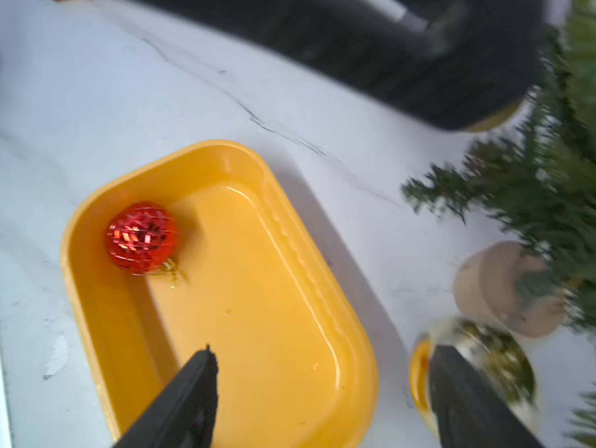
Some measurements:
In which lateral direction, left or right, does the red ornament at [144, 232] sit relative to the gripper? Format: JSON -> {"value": "left"}
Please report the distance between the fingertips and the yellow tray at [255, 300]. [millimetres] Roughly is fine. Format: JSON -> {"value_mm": 220}
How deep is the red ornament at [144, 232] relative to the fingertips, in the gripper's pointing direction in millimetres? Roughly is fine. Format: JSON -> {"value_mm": 157}
